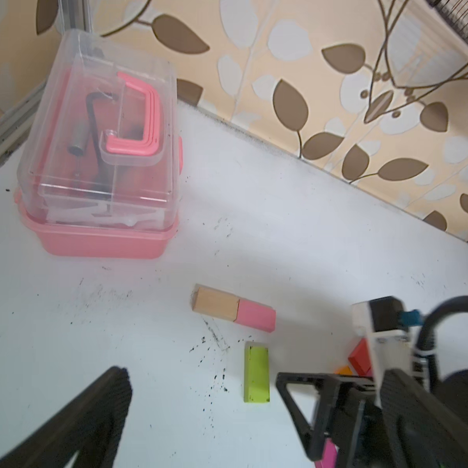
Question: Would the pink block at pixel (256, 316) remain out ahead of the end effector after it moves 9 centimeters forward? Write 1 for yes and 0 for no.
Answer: 1

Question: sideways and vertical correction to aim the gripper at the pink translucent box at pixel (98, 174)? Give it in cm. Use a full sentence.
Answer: To center the pink translucent box at pixel (98, 174) on the tool axis, the gripper moves 16.5 centimeters to the left and 1.7 centimeters up.

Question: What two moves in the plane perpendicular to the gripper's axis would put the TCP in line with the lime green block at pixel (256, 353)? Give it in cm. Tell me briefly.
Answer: Shift 0.1 centimeters to the left and 20.3 centimeters down.

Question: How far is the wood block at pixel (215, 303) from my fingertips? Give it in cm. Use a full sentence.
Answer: From the end effector fingertips to the wood block at pixel (215, 303) it is 27.0 centimeters.

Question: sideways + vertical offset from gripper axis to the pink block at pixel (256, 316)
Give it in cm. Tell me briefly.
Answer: You'd move 0.1 centimeters to the left and 17.8 centimeters down.

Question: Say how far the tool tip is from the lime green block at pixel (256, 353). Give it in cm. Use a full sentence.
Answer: The Euclidean distance from the gripper fingertips to the lime green block at pixel (256, 353) is 27.1 centimeters.

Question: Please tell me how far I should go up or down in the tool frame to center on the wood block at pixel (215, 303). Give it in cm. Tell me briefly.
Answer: Shift 15.3 centimeters down.

